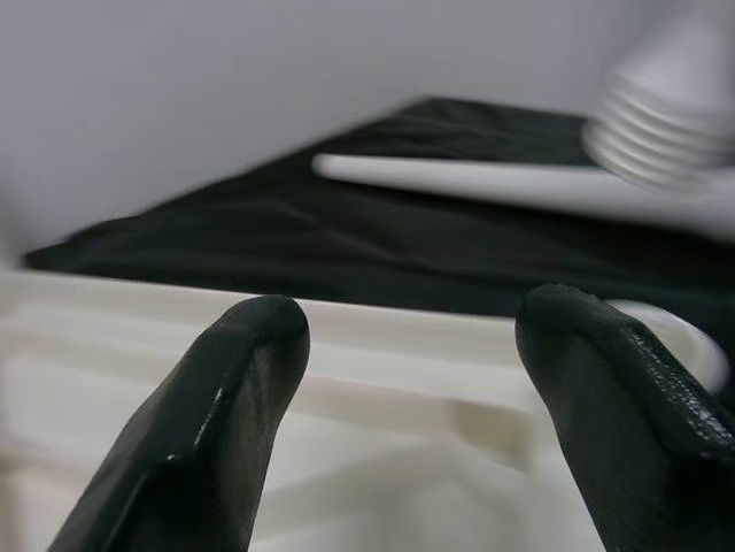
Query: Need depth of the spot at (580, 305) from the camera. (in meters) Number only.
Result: 0.081
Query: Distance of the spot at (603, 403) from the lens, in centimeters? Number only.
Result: 6.9
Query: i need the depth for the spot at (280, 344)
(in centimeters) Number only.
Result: 8.6
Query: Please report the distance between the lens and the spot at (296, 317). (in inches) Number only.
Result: 3.8
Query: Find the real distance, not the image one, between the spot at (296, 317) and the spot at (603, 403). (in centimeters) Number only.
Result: 5.7
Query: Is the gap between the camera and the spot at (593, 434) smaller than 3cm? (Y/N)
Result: N
